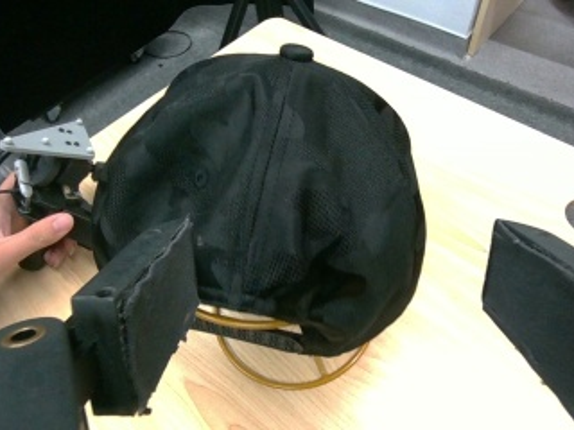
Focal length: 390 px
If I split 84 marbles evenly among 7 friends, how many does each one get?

Each friend gets 12 marbles.

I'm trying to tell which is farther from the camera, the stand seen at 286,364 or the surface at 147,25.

The surface at 147,25

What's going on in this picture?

Open dark gripper jaws are facing a black cap propped on a round wire stand on a pale wooden table, while a person's hand holds some device at the left edge.

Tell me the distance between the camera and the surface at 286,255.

6.0 inches

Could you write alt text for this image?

A black baseball cap rests on a gold-coloured wire stand on a light wooden table, with dark gripper jaws open in the foreground.

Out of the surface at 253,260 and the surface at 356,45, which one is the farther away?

The surface at 356,45

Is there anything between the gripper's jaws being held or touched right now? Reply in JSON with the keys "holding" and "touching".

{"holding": null, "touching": null}

